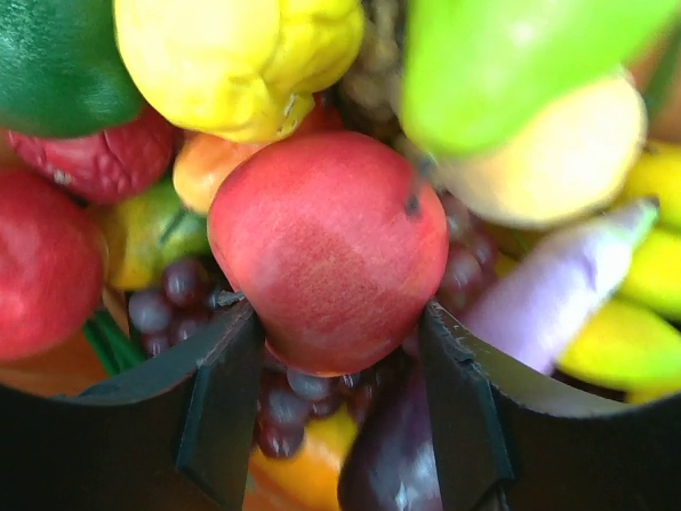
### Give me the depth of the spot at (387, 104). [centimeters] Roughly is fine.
15 cm

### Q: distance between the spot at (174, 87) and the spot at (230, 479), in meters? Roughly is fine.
0.10 m

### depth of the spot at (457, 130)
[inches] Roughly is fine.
4 in

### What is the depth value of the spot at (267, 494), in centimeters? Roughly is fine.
23 cm

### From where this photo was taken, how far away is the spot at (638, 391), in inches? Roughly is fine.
6 in

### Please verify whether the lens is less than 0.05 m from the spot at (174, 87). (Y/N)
N

